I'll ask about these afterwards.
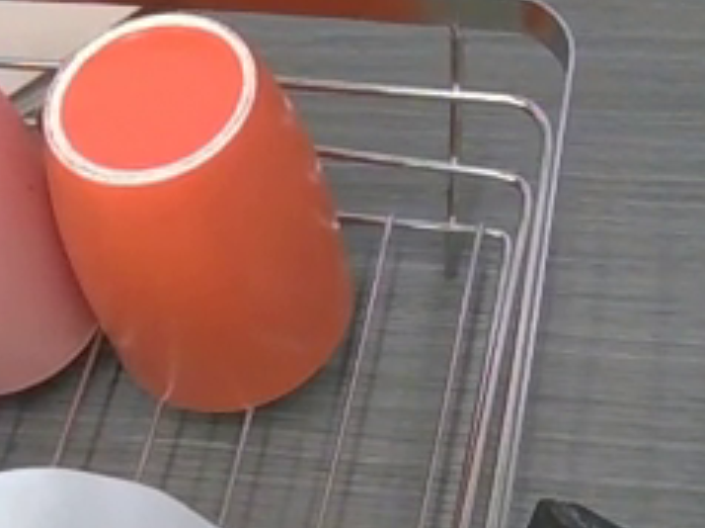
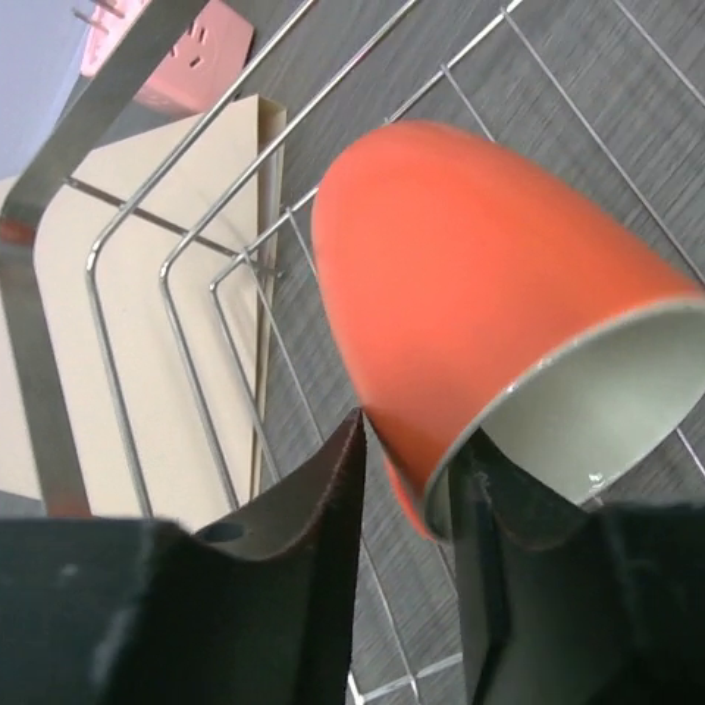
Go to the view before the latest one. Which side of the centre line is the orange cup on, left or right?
left
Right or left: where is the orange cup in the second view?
right
